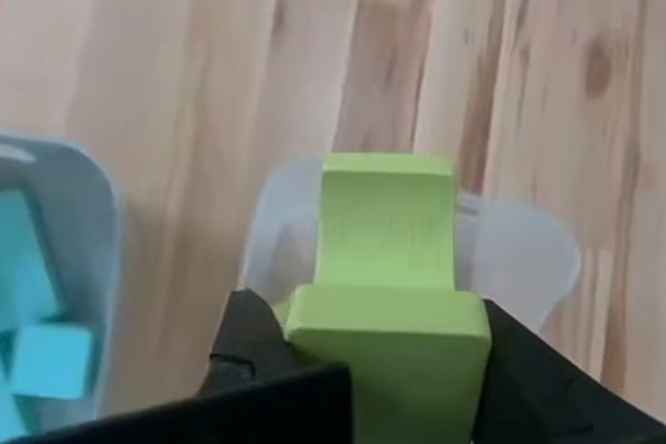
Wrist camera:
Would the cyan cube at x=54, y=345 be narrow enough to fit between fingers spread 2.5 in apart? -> yes
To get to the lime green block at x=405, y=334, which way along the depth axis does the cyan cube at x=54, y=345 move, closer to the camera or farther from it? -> closer
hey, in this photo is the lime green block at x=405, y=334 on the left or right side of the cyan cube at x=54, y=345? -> right
